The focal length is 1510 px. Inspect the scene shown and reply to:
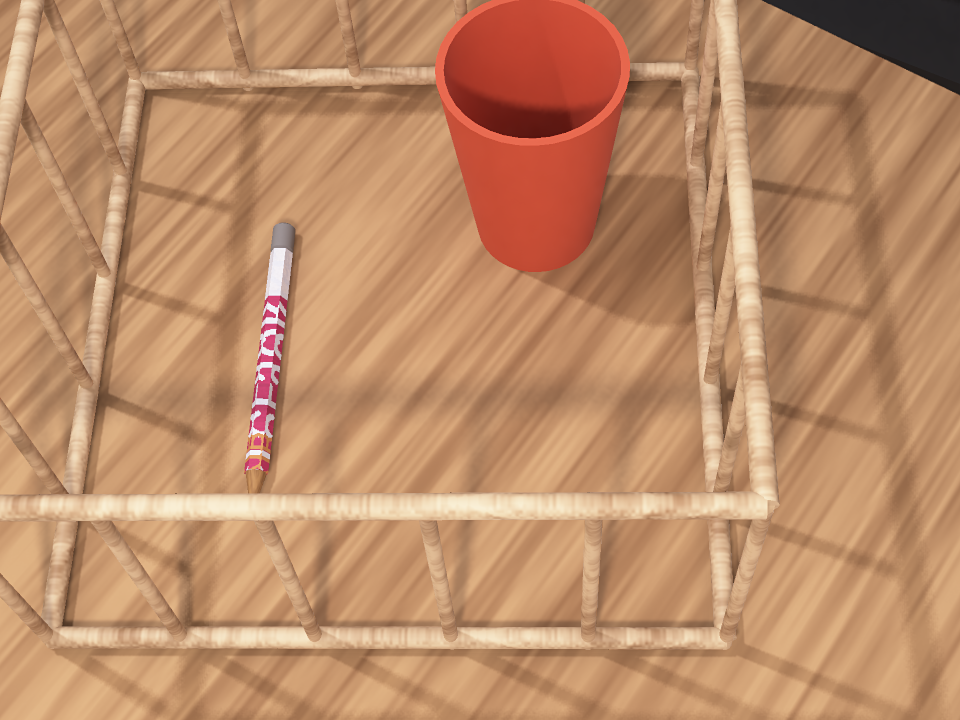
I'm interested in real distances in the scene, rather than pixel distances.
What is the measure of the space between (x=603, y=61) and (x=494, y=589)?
0.622ft

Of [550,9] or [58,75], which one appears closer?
[550,9]

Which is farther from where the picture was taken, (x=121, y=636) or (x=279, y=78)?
(x=279, y=78)

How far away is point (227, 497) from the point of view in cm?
41.4

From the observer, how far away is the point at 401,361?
22.48 inches

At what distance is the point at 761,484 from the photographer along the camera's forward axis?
1.339 feet

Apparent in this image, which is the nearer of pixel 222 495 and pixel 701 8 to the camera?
pixel 222 495

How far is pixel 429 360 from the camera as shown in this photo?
22.46 inches

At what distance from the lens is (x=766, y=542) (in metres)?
0.529

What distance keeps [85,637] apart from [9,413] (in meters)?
0.088

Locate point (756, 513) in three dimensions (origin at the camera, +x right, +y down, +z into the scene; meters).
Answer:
(0.074, 0.041, 0.406)

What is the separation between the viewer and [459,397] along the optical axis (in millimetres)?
562

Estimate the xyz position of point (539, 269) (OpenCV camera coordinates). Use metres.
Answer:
(0.023, -0.035, 0.585)

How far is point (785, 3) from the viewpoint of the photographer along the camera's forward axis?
0.988m

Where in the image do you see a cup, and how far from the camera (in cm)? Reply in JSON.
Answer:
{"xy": [533, 95], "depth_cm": 56.8}

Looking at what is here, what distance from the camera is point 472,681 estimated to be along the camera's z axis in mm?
510

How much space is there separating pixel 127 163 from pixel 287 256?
8.2 cm

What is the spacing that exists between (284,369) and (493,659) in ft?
0.455
